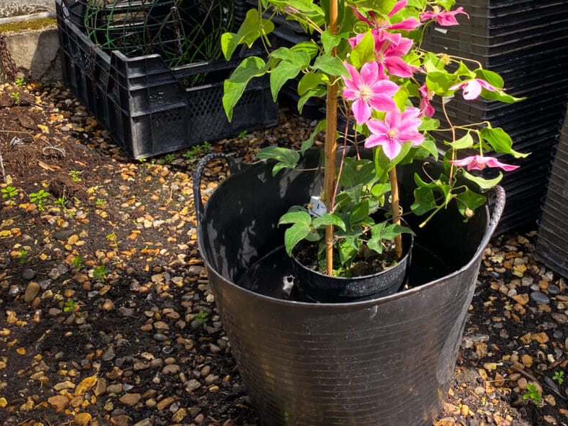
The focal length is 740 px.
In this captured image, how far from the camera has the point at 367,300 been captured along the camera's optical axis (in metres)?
1.64

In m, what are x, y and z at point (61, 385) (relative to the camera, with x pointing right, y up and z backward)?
(-0.68, -0.53, -2.32)

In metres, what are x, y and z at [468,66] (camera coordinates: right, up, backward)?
(0.62, 0.49, -2.43)

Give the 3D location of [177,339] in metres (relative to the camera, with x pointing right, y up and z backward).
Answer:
(-0.35, -0.42, -2.49)

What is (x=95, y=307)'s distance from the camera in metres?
2.62

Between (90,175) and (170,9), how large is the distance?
100 centimetres

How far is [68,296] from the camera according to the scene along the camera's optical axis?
8.72ft

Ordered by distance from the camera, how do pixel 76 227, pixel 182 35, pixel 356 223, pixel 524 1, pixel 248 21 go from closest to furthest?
1. pixel 248 21
2. pixel 356 223
3. pixel 524 1
4. pixel 76 227
5. pixel 182 35

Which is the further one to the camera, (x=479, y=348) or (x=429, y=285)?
(x=479, y=348)

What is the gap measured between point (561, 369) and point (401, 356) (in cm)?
84

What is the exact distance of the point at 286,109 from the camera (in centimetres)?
381

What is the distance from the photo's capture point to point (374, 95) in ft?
4.79

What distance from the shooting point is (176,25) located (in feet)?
12.5

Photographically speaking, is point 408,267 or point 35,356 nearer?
point 408,267

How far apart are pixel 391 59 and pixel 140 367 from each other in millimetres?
1364

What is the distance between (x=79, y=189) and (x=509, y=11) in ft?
6.10

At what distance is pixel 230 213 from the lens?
206 centimetres

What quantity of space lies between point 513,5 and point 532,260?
37.9 inches

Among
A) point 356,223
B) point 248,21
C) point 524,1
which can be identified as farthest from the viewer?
point 524,1

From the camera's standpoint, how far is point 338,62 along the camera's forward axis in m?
1.45

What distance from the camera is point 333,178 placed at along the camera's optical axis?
70.6 inches

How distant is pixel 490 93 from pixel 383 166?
11.5 inches
